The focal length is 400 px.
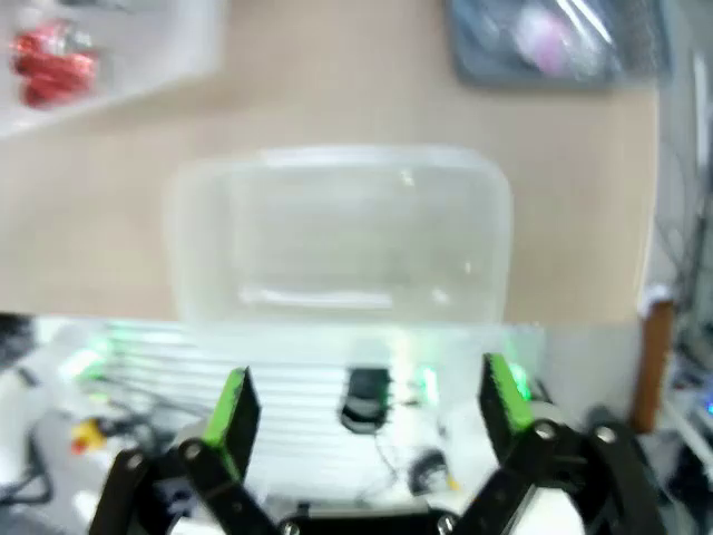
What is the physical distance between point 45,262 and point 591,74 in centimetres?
82.4

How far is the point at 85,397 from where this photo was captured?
2.251 ft

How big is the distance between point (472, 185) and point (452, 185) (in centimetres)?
2.3

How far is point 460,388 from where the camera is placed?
53.0 cm

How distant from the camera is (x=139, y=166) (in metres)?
0.464

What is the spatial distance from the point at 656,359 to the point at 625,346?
0.562 ft

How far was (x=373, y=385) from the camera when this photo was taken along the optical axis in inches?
24.37

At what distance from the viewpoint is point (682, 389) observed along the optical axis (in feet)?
4.556

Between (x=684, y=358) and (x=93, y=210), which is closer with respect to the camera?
(x=93, y=210)

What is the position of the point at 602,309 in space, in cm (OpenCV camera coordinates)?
(31.8, 4.4, 45.8)

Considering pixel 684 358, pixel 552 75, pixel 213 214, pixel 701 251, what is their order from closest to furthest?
pixel 552 75
pixel 213 214
pixel 701 251
pixel 684 358

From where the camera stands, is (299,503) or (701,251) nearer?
(299,503)

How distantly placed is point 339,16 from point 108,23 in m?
0.332

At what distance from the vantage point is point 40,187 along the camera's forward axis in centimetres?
48.9

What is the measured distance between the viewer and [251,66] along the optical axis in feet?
1.365

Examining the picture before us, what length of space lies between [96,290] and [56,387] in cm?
27.8

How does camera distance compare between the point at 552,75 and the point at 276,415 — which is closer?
the point at 552,75

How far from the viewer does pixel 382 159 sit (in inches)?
17.12

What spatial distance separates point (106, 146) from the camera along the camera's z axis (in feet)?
1.510

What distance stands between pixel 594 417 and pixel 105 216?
1881 mm

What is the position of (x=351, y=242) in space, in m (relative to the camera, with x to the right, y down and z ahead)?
(-0.007, -0.038, 0.467)

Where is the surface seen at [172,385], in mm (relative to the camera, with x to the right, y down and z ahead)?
(-369, 218, 729)

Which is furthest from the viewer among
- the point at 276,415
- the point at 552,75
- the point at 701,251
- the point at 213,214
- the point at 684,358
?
the point at 684,358
